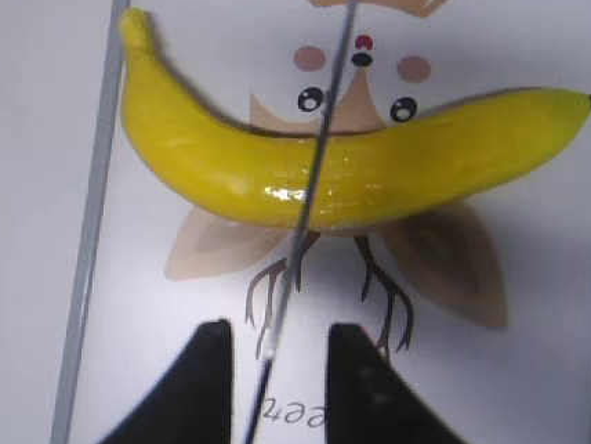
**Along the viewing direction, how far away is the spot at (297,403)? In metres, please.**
Roughly 0.280 m.

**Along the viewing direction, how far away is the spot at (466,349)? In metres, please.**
Roughly 0.278 m.

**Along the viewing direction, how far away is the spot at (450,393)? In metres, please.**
Roughly 0.277 m.

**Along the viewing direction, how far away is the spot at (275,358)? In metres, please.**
Roughly 0.281 m.

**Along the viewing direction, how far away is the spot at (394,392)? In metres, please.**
Roughly 0.094 m.

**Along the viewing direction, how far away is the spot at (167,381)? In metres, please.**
Roughly 0.096 m.

